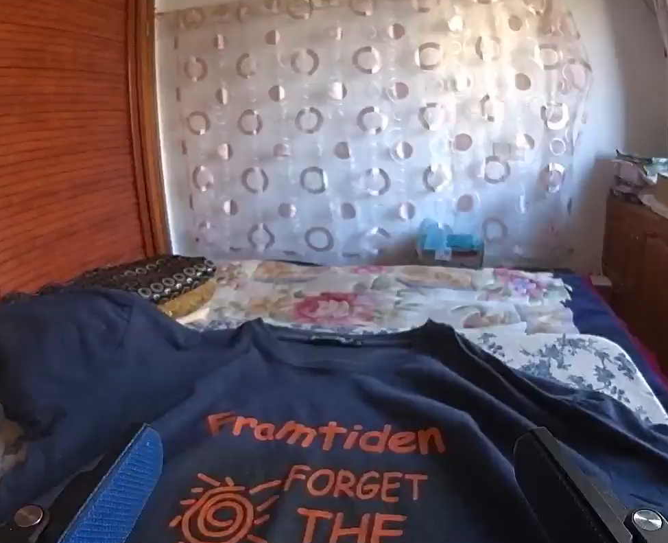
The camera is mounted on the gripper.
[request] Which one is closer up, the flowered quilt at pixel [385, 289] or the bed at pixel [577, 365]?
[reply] the bed
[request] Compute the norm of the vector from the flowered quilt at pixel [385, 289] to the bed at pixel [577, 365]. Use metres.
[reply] approx. 1.00 m
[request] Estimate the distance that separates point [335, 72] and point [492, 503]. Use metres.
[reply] approx. 2.13 m
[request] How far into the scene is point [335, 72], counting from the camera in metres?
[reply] approx. 2.01 m
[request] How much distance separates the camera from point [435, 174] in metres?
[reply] approx. 2.09 m
